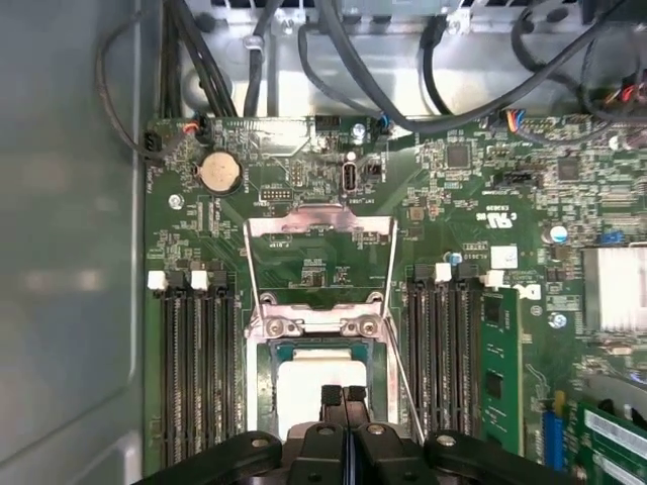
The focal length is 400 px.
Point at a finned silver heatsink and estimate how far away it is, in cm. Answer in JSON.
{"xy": [614, 270], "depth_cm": 19.6}
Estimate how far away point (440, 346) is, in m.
0.200
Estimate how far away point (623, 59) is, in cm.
21.5
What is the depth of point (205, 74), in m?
0.218
